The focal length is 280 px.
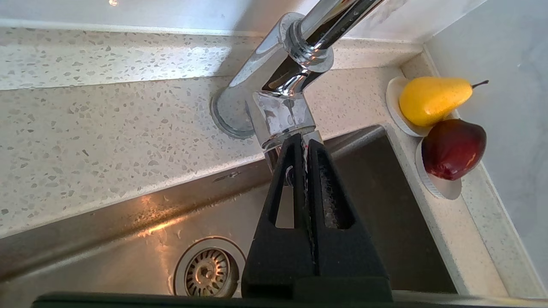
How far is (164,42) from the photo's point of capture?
215mm

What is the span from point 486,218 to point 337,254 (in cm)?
50.2

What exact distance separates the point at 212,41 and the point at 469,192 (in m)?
0.464

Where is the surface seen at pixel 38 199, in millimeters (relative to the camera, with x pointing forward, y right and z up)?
(172, -147, -26)

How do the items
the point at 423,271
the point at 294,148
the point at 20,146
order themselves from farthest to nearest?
the point at 423,271 > the point at 20,146 > the point at 294,148

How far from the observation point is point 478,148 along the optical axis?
0.391m

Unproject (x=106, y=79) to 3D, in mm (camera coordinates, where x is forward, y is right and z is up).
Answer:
(214, -130, 60)

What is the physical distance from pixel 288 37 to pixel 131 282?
364 mm

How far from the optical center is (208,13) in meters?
0.213

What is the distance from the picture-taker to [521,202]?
0.426 metres

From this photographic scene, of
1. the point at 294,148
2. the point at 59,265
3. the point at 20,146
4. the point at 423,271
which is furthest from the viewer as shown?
the point at 423,271

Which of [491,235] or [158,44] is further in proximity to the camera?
[491,235]

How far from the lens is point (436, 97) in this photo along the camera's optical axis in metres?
0.412

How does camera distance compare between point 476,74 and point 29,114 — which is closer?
point 29,114

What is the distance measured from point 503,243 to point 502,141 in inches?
6.40

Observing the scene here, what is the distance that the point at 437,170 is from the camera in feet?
1.350

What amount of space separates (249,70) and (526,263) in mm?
511

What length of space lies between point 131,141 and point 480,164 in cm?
50.3

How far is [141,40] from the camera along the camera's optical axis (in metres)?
0.204

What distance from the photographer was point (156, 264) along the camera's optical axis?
390 millimetres

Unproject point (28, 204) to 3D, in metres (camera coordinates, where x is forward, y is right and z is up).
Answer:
(0.169, -0.151, -0.028)

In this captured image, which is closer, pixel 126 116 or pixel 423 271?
pixel 126 116

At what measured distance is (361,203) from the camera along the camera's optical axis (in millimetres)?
496
